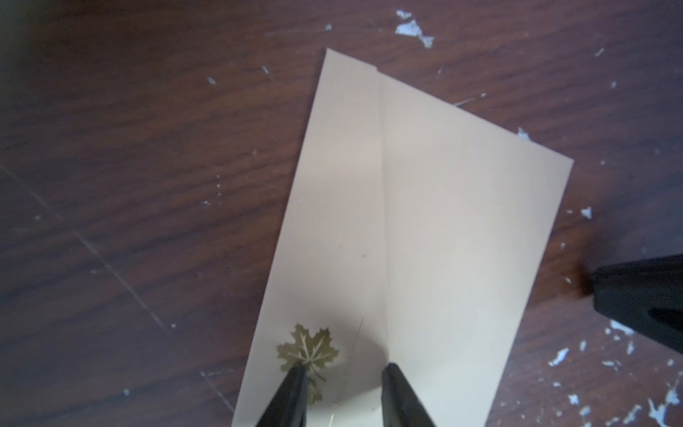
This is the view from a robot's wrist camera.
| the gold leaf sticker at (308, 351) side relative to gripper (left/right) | left |
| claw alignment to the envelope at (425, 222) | 3.3 centimeters to the right, 4.5 centimeters up |
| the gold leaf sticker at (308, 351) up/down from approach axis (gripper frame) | 0.5 centimeters up |
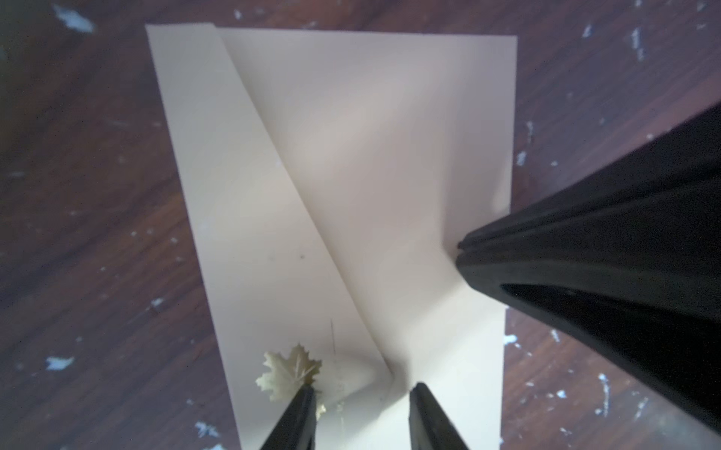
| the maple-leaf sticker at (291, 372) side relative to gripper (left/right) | left |
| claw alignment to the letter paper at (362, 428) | 0.1 centimeters to the right, 2.3 centimeters down |
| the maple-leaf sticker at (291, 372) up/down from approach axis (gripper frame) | 0.4 centimeters up |
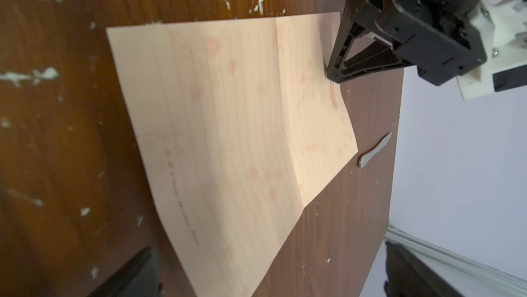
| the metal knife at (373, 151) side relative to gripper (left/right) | right |
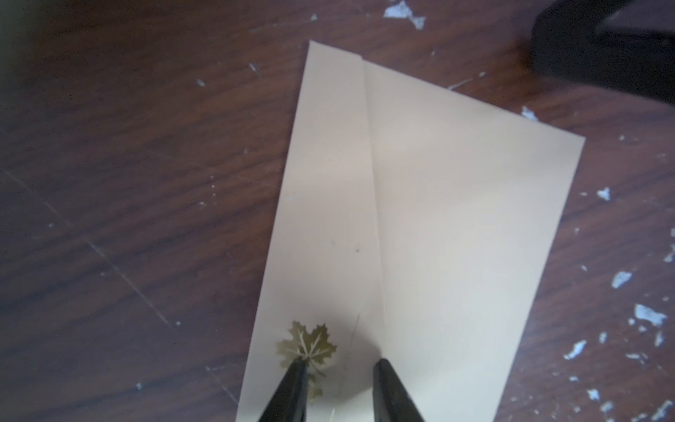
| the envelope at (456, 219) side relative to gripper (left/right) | right |
